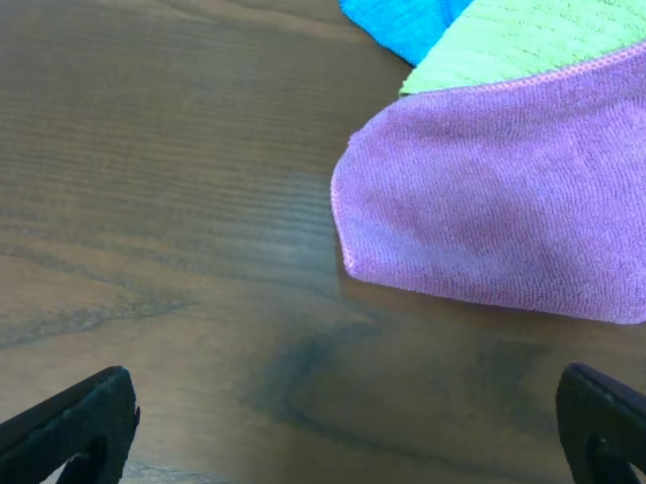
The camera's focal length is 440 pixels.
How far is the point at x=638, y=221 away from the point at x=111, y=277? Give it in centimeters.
23.1
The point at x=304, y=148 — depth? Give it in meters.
0.229
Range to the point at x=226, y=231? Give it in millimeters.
203
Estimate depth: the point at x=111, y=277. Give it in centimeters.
18.9
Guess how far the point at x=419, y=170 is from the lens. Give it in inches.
7.9
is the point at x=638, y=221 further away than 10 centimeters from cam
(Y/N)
Y
